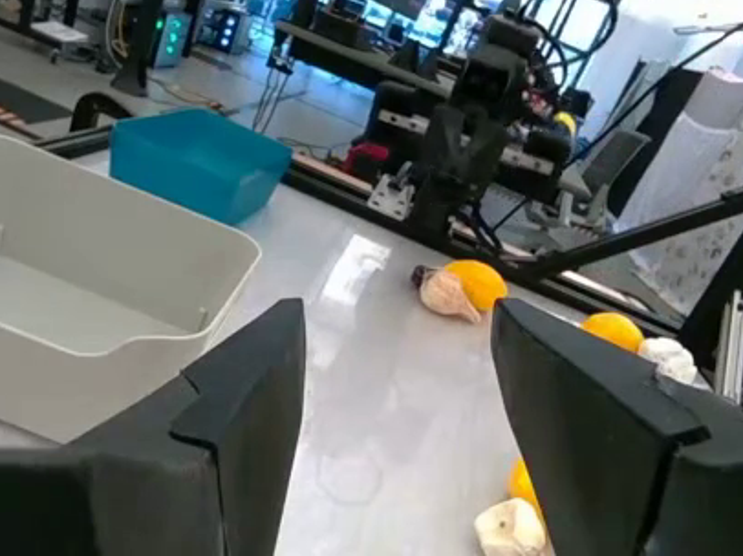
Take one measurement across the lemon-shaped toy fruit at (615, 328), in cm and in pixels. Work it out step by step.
True span: about 5.3 cm
Edge pixels: (591, 317), (642, 341)
Apparent span = sqrt((642 - 591)^2 + (341 - 317)^2) = 56 px
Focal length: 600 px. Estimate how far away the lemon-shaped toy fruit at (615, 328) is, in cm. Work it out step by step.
Depth = focal length * true span / apparent span = 600 * 5.3 / 56 = 56.8 cm
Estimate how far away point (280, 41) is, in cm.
133.8
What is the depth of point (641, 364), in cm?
7.7
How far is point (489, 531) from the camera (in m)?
0.309
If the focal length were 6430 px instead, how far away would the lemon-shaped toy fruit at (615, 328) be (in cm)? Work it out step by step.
Depth = focal length * true span / apparent span = 6430 * 5.3 / 56 = 608.6 cm
